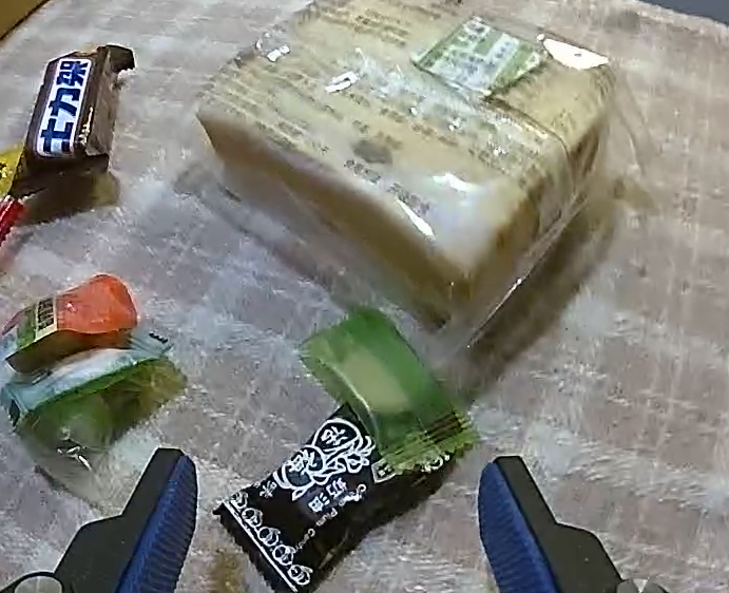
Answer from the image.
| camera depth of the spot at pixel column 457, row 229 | 6 inches |
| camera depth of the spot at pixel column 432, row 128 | 6 inches |
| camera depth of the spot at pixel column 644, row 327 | 6 inches |
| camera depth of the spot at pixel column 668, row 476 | 6 inches |
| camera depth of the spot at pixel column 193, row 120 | 9 inches |
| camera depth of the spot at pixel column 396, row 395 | 6 inches |
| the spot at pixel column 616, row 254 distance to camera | 7 inches |
